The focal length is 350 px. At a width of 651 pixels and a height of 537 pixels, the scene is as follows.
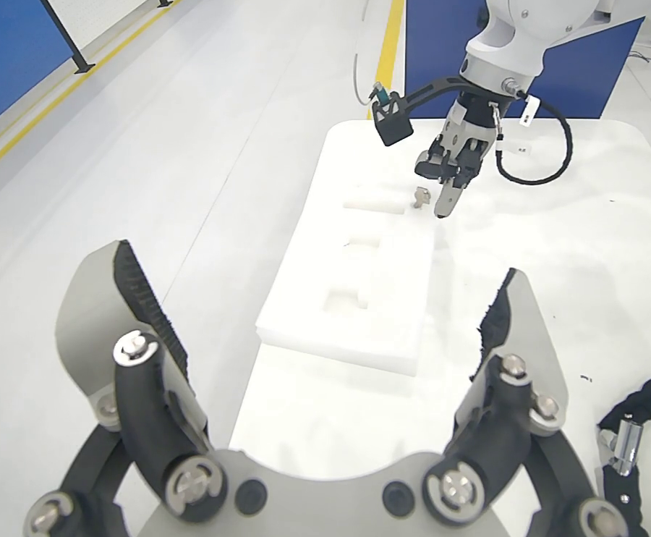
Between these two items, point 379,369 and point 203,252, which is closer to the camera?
point 379,369

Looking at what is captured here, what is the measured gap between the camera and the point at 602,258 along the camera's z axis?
463 mm

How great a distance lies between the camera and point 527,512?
1.044ft

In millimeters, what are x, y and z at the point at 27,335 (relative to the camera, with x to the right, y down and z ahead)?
(-1154, 260, 1301)

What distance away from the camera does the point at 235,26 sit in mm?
2860

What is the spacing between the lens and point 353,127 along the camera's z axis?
0.727 metres

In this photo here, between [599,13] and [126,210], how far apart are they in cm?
181.7

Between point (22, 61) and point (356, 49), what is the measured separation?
8.143 feet

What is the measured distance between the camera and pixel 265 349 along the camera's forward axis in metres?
0.454

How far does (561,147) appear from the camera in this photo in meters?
0.601

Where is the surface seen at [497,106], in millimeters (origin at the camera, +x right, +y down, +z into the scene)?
(182, -171, 352)

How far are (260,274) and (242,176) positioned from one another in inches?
23.58

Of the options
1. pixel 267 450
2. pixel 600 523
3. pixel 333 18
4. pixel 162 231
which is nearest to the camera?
pixel 600 523

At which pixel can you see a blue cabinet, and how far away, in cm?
(440, 10), 61.3 cm

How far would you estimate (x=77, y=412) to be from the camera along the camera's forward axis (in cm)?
109.2

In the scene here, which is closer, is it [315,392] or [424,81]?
[315,392]

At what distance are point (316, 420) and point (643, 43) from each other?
2863mm

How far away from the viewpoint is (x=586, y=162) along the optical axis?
0.571 meters
